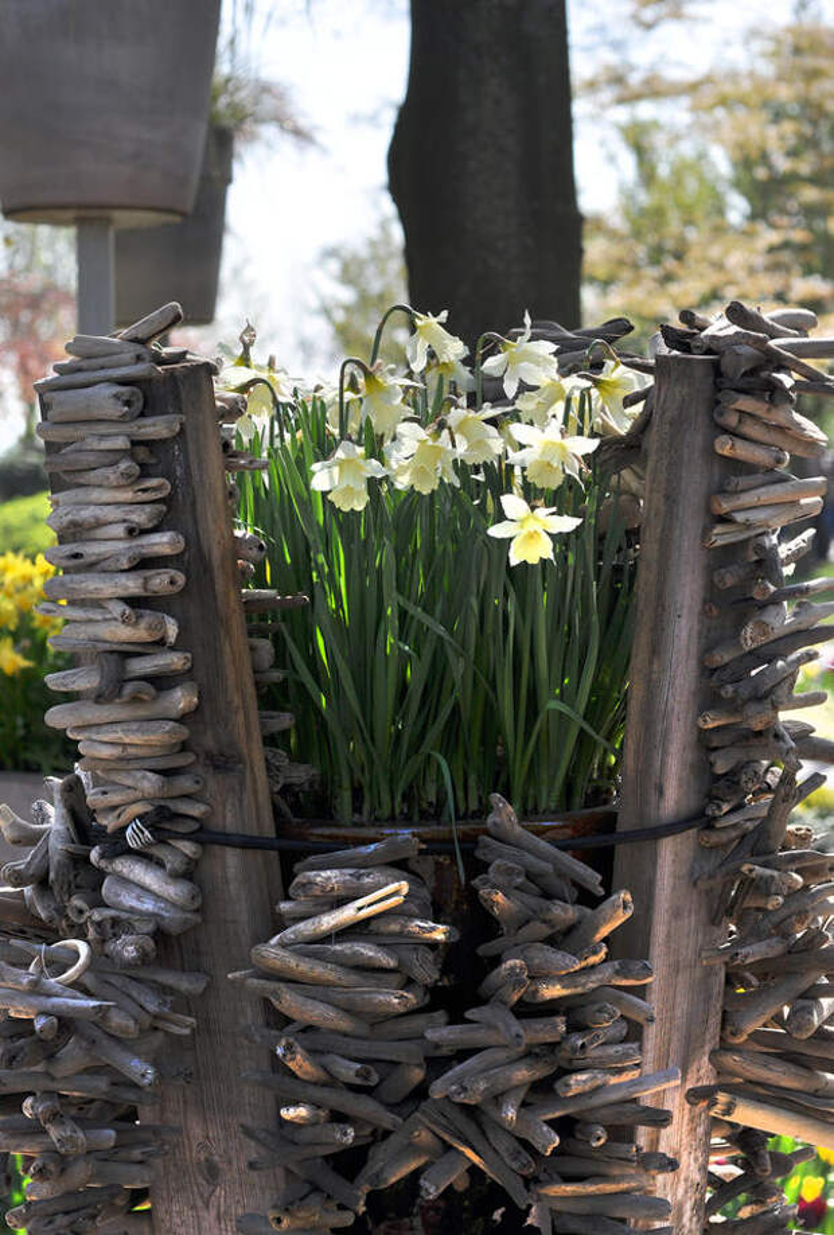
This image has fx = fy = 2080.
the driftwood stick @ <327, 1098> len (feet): 0.5
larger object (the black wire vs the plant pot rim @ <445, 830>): black wire
